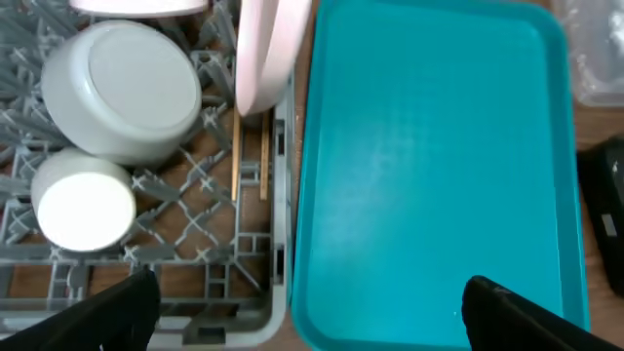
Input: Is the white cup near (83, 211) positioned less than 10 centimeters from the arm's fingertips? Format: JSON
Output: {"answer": false}
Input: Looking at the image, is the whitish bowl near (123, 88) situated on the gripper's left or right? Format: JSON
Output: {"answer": "left"}
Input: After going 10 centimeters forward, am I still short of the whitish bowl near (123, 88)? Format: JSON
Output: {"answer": true}
